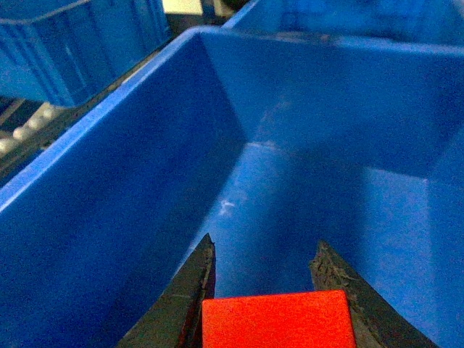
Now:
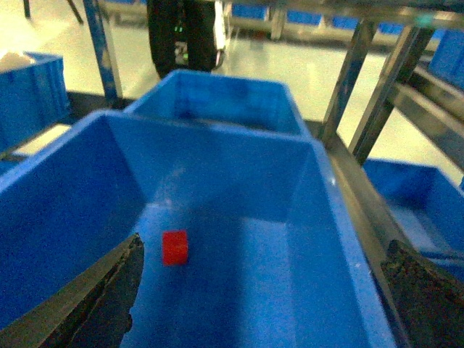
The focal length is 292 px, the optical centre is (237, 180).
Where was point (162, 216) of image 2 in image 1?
[263, 158]
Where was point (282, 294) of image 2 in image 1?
[418, 278]
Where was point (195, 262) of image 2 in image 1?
[302, 219]
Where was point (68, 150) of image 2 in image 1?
[157, 78]
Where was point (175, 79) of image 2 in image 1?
out of view
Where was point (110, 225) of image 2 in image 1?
[207, 166]
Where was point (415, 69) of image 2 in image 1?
out of view
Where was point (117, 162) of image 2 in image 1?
[213, 92]
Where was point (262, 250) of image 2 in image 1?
[390, 213]
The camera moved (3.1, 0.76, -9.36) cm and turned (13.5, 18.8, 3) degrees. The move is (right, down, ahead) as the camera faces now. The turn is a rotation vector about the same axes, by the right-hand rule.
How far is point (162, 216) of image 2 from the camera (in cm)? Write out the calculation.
Same point in image 1: (263, 158)
Lens distortion: small
With the camera's turn undone = (263, 158) rotated by (-13.5, -18.8, -3) degrees = (166, 229)
Shift in y = 229 − 216 = 13 px
Pixels from centre = 229 − 180 = 49 px
Depth = (focal length × move down − pixels from centre × move ahead) / shift = (292 × 0.76 − 49 × (-9.36)) / 13 = (221.92 − (-458.64)) / 13 = 680.56 / 13 = 52.4 cm
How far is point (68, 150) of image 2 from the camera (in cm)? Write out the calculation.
Same point in image 1: (157, 78)
Lens distortion: small
With the camera's turn undone = (157, 78) rotated by (-13.5, -18.8, -3) degrees = (43, 148)
Shift in x = 43 − 68 = -25 px
Pixels from centre = 43 − 237 = -194 px
Depth = (focal length × move right − pixels from centre × move ahead) / shift = (292 × 3.1 − (-194) × (-9.36)) / (-25) = (905.2 − 1815.84) / (-25) = -910.64 / (-25) = 36.4 cm
